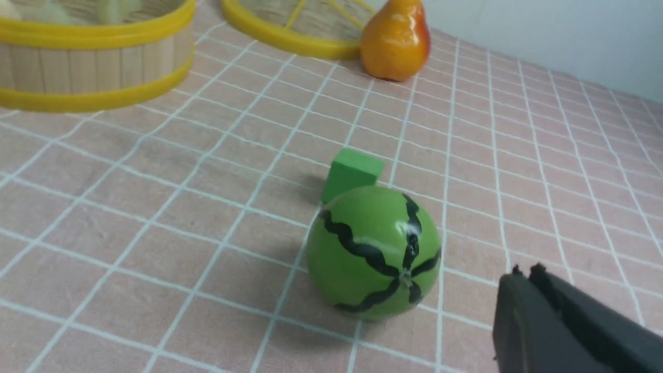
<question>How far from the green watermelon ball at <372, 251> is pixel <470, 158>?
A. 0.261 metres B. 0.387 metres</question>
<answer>A</answer>
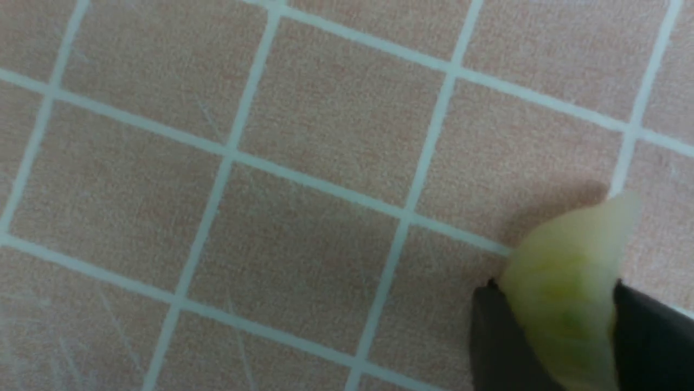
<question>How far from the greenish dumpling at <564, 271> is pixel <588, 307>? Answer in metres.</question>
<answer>0.010 metres</answer>
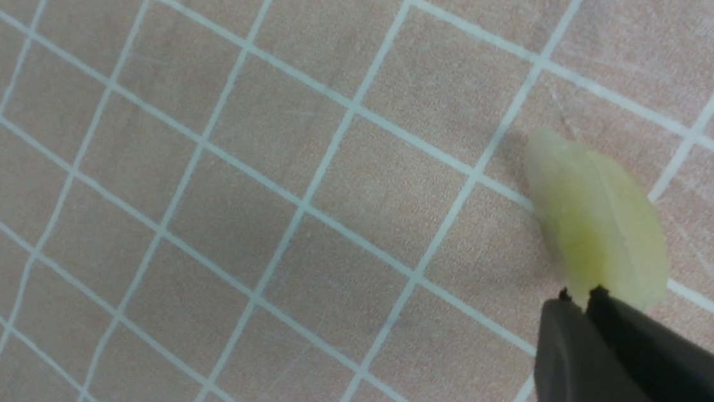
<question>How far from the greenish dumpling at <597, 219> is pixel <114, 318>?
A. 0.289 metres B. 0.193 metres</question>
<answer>B</answer>
